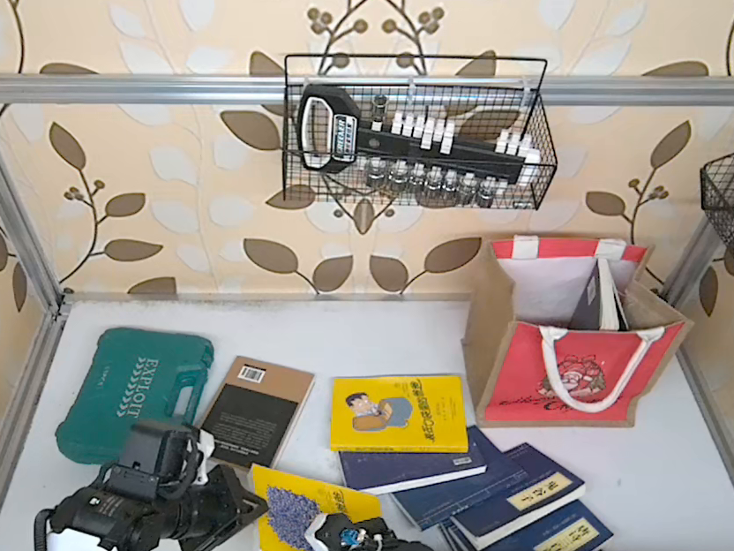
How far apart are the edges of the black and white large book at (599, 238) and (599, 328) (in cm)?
15.6
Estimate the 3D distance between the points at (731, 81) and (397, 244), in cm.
54.1
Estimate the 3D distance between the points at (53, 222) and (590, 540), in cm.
99.8
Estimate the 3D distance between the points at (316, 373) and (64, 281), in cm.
52.9
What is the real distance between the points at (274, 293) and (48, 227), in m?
0.419
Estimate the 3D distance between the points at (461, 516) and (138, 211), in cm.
72.3
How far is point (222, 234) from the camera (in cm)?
115.1
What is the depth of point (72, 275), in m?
1.229
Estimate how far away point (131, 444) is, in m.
0.633
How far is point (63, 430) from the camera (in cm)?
99.0
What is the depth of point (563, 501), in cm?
89.8
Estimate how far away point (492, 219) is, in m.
1.125
